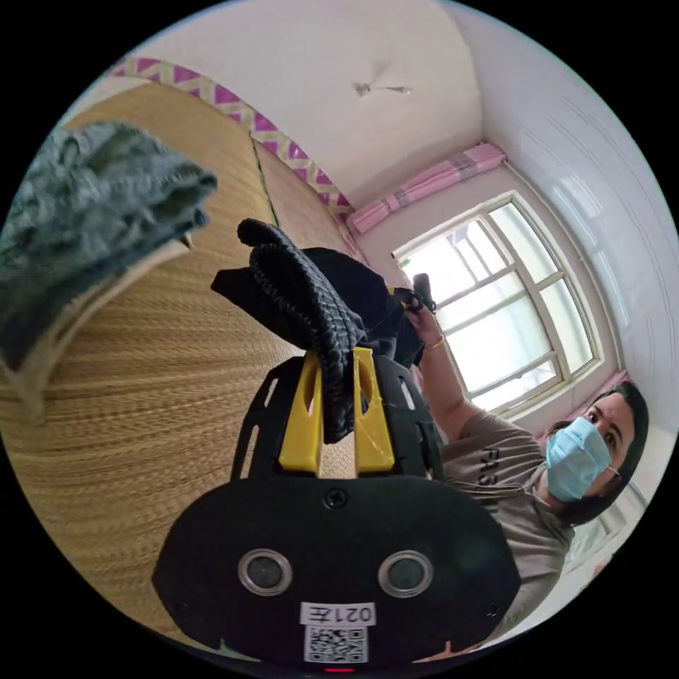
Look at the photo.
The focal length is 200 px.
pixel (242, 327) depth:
35.5 centimetres.
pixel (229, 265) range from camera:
38.4 centimetres.
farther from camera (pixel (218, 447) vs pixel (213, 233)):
Pixel (213, 233).
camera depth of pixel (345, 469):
43.8 centimetres.
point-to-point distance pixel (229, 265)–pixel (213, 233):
10.3 centimetres.
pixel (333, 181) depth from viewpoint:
203.2 centimetres.
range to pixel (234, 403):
27.4 centimetres.
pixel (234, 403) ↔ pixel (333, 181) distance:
279.6 centimetres.
